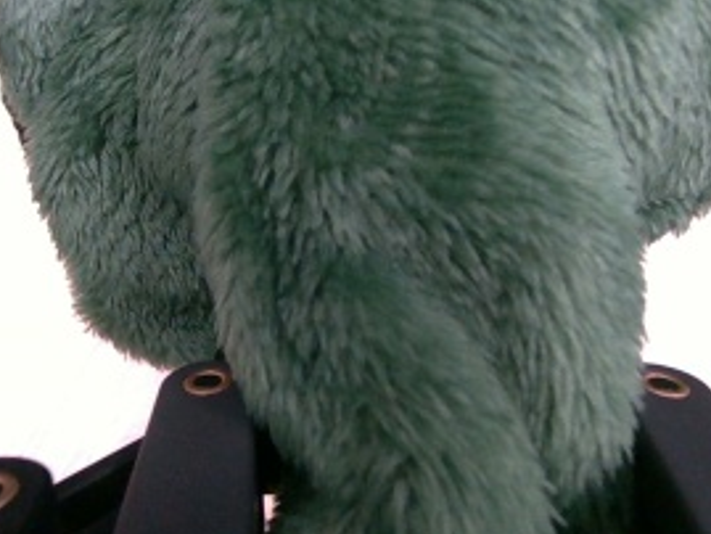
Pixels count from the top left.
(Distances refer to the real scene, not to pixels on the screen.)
Point [453, 276] and point [569, 456] are 2.4 centimetres apart.
Point [432, 6] appears at a camera distance of 6.6 centimetres.
By my estimate, point [461, 374] is 6.3 centimetres from the camera.
Point [569, 456] sits 6.4 centimetres from the camera.
The 3D distance between point [640, 463] and point [461, 374] comes to 2.4 centimetres.
From point [376, 432] to point [268, 218] it is 2.8 centimetres.
